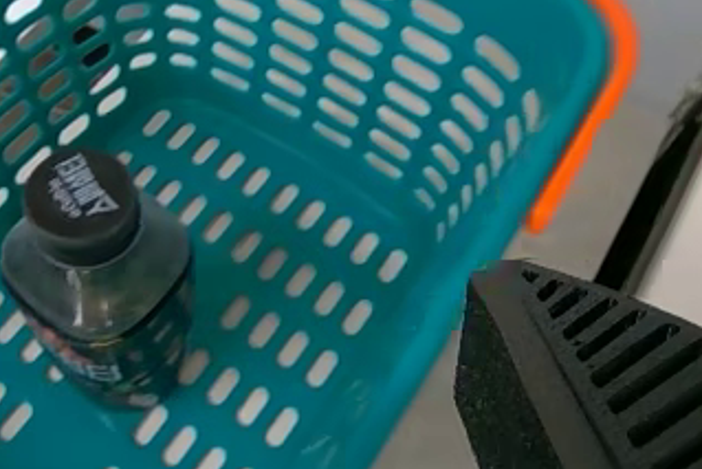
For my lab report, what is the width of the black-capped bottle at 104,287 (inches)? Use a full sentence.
The real-world width of the black-capped bottle at 104,287 is close to 2.7 in.
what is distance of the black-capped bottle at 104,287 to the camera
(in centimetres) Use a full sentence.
The estimated depth of the black-capped bottle at 104,287 from the camera is 31.2 cm.
